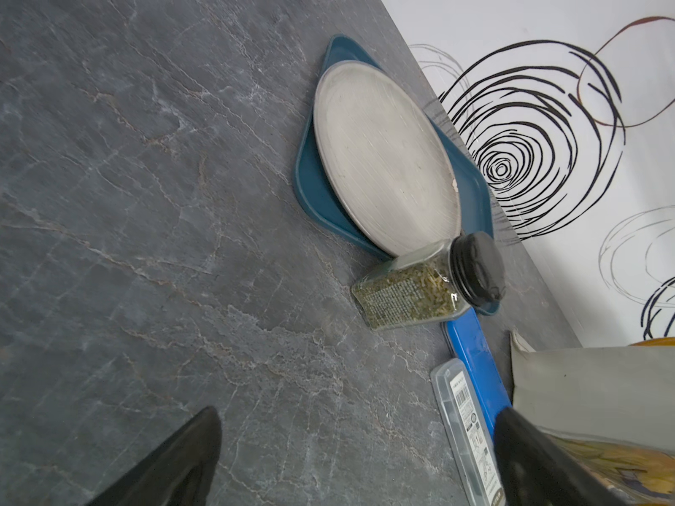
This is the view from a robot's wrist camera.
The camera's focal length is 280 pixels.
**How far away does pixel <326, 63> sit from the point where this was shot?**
0.282 m

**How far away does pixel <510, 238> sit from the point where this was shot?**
0.471 m

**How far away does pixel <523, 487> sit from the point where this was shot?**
0.075 m

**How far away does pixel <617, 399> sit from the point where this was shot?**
0.282 m

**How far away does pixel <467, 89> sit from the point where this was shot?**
0.455 m

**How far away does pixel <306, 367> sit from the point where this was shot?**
0.192 m

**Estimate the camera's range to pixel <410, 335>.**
0.261 m

